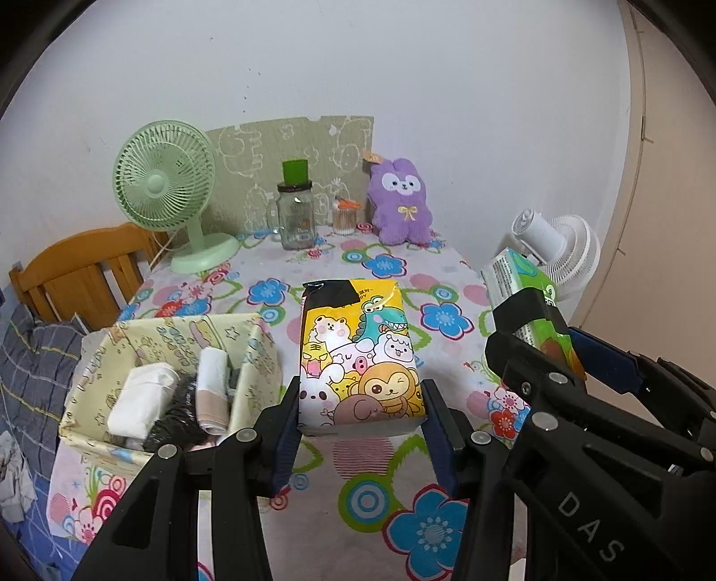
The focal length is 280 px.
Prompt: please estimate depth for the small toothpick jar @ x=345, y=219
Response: I'd say 60.6 cm.

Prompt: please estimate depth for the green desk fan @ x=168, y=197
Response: I'd say 35.7 cm.

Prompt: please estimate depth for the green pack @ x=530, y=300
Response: I'd say 10.9 cm.

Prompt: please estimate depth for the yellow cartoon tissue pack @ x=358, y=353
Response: I'd say 11.1 cm.

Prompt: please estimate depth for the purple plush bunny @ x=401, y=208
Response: I'd say 55.7 cm.

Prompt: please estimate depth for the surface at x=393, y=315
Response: I'd say 12.1 cm.

